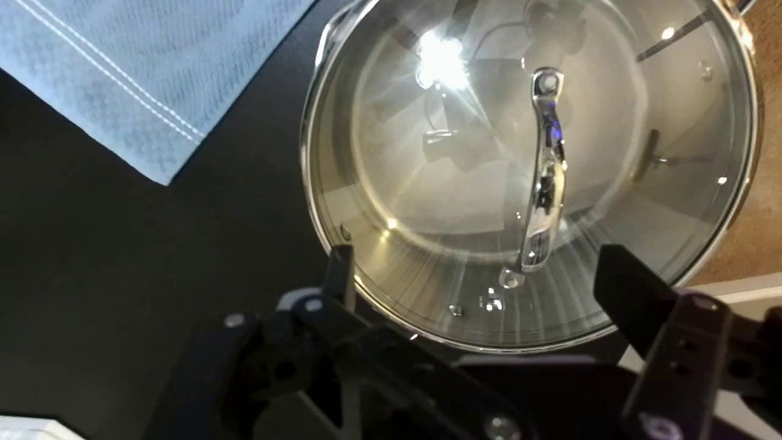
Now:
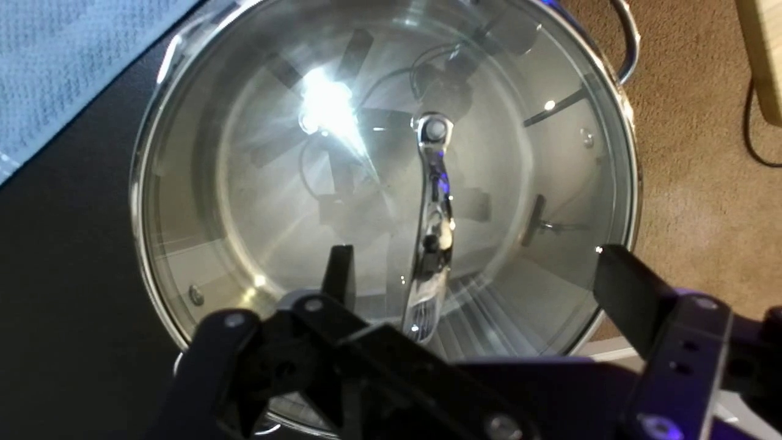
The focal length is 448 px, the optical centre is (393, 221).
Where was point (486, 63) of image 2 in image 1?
[594, 3]
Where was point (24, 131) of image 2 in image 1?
[206, 109]
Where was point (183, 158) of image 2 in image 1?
[328, 121]
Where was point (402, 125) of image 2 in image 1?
[511, 72]
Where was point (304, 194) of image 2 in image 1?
[424, 142]
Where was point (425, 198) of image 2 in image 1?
[540, 144]
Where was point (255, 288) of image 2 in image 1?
[389, 230]
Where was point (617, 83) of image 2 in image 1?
[736, 14]
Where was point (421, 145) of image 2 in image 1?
[535, 98]
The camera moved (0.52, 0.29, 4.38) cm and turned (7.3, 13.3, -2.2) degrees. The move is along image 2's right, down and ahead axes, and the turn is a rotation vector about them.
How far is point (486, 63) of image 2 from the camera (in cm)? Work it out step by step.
Match in image 1: (594, 3)
Lens distortion: small
Without the rotation = (594, 3) rotated by (-7.3, -13.3, 2.2) degrees = (479, 87)
Disparity in y = 87 − 63 = 24 px
Pixels from centre = 87 − 221 = -134 px
Depth = (focal length × move down − pixels from centre × move ahead) ÷ disparity = (448 × 0.29 − (-134) × 4.38) ÷ 24 = (129.92 − (-586.92)) ÷ 24 = 716.84 ÷ 24 = 29.9 cm
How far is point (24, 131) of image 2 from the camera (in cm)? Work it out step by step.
Match in image 1: (206, 109)
Lens distortion: small
Without the rotation = (206, 109) rotated by (-7.3, -13.3, 2.2) degrees = (79, 147)
Disparity in x = 79 − 24 = 55 px
Pixels from centre = 79 − 393 = -314 px
Depth = (focal length × move right − pixels from centre × move ahead) ÷ disparity = (448 × 0.52 − (-314) × 4.38) ÷ 55 = (232.96 − (-1375.32)) ÷ 55 = 1608.28 ÷ 55 = 29.2 cm
